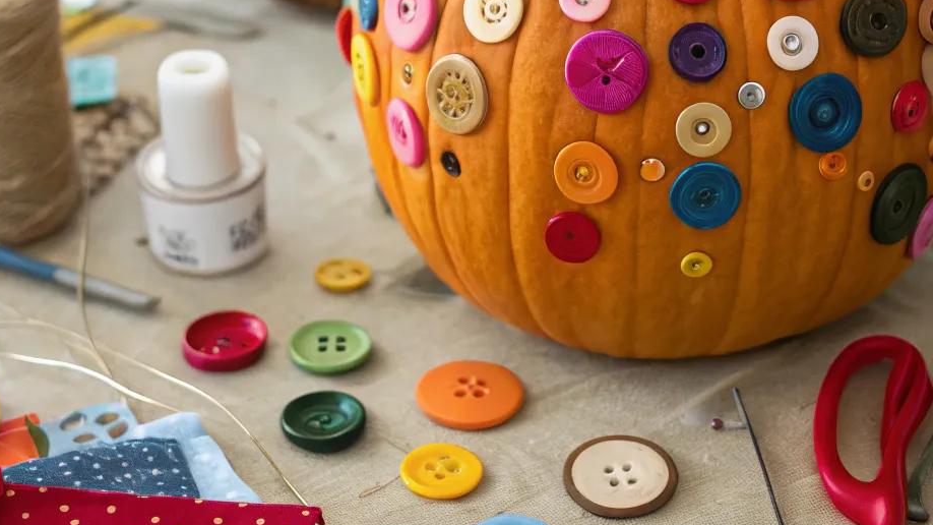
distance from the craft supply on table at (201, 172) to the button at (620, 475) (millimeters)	188
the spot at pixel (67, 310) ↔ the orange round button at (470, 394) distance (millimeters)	147
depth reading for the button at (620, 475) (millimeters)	675
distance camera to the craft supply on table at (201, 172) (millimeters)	771
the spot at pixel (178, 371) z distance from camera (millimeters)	730
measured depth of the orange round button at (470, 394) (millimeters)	710
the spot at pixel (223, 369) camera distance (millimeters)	728
